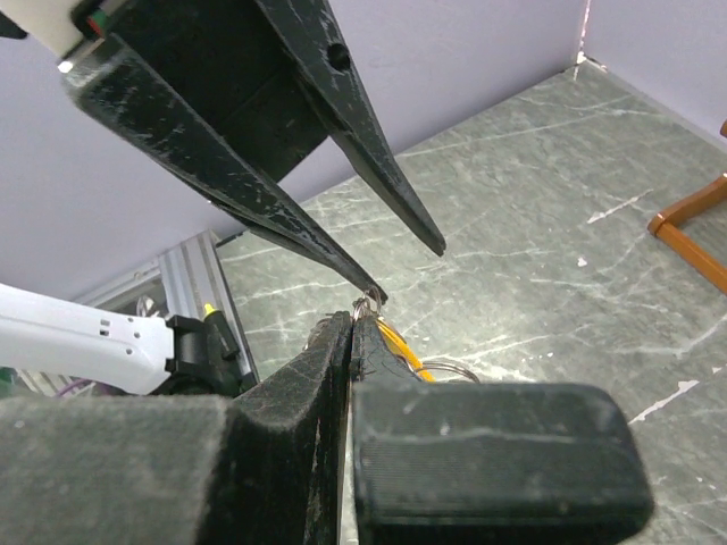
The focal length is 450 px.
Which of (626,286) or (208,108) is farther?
(626,286)

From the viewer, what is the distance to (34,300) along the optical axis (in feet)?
1.183

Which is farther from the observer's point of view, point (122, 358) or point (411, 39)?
point (411, 39)

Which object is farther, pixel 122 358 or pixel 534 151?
pixel 534 151

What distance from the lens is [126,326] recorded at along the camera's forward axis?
412 millimetres

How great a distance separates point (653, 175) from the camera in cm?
61.9

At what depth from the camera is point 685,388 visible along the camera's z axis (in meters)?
0.464

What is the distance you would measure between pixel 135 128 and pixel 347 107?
6.8 cm

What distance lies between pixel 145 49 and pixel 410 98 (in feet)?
2.100

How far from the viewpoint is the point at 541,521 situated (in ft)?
0.126

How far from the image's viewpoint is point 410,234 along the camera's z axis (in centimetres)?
65.0

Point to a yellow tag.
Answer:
(400,342)

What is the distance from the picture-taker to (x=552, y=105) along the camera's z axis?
0.736m

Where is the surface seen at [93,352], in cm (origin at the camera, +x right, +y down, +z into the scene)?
(-23.9, 7.2, 38.0)

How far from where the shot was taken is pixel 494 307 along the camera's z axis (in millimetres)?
561

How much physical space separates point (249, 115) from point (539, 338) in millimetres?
457

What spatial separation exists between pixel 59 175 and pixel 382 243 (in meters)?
0.435

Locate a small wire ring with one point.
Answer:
(367, 302)

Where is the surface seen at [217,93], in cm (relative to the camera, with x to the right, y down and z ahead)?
(-5.3, -6.0, 15.3)
